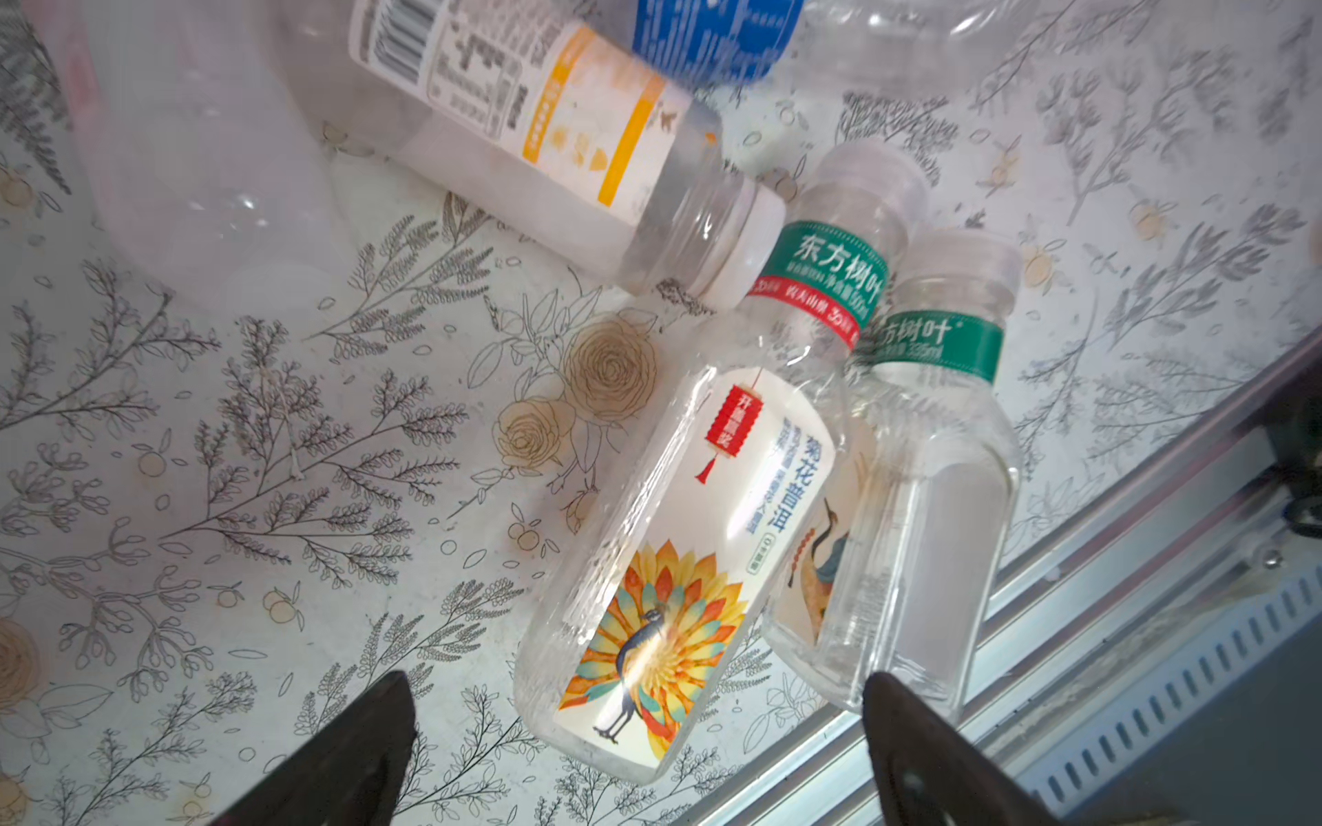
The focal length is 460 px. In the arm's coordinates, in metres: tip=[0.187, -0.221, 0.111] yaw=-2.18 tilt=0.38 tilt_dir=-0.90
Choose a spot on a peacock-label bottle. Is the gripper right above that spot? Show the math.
Peacock-label bottle: at (665, 572)
Where the gripper would land: (621, 606)
Error right in the image ≈ 0.012 m
Error up in the image ≈ 0.009 m
Image right, in the arm's axes = (cos(yaw), sin(yaw)) = (cos(-2.18), sin(-2.18)) = (-0.572, -0.820)
Image up, in the arm's axes = (-sin(yaw), cos(yaw)) = (0.820, -0.572)
Move = error right × image right + error up × image up = 0.012 × (-0.572, -0.820) + 0.009 × (0.820, -0.572) = (0.001, -0.015) m
New position = tip + move = (0.187, -0.221) + (0.001, -0.015) = (0.188, -0.236) m
Length of the move = √(0.001² + (-0.015)²) = 0.015 m
Lined up (within 0.02 m)? 0.015 < 0.02, so yes
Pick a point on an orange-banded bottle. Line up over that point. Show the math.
Orange-banded bottle: at (544, 121)
Where the gripper would land: (621, 606)
Error right in the image ≈ -0.020 m
Error up in the image ≈ 0.125 m
Image right, in the arm's axes = (cos(yaw), sin(yaw)) = (cos(-2.18), sin(-2.18)) = (-0.572, -0.820)
Image up, in the arm's axes = (-sin(yaw), cos(yaw)) = (0.820, -0.572)
Move = error right × image right + error up × image up = -0.020 × (-0.572, -0.820) + 0.125 × (0.820, -0.572) = (0.114, -0.055) m
New position = tip + move = (0.187, -0.221) + (0.114, -0.055) = (0.301, -0.276) m
Length of the move = √(0.114² + (-0.055)²) = 0.127 m
Lined up before moving (within 0.02 m)? 0.127 ≥ 0.02, so no
